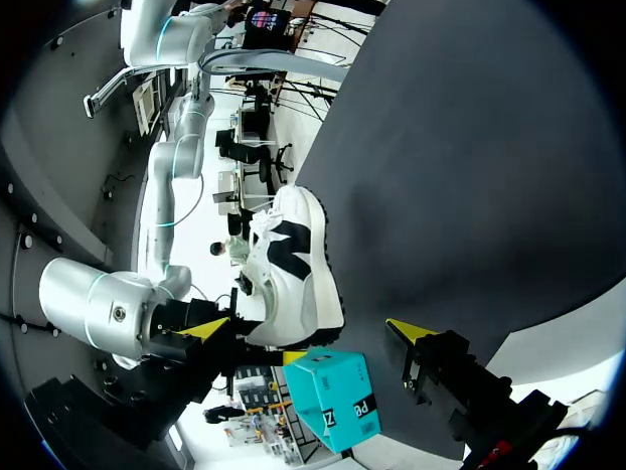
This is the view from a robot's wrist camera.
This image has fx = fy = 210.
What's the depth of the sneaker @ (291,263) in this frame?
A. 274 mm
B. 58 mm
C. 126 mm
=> A. 274 mm
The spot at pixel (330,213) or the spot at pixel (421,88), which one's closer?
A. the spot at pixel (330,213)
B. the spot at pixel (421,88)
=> B. the spot at pixel (421,88)
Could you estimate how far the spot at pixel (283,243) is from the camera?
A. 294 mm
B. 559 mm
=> A. 294 mm
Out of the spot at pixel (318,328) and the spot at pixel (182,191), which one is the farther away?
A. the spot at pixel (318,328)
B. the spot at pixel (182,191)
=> B. the spot at pixel (182,191)
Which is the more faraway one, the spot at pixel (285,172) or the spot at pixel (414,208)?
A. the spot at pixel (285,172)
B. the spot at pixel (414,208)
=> A. the spot at pixel (285,172)
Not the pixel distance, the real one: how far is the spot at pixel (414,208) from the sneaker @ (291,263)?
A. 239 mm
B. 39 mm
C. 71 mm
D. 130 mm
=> A. 239 mm
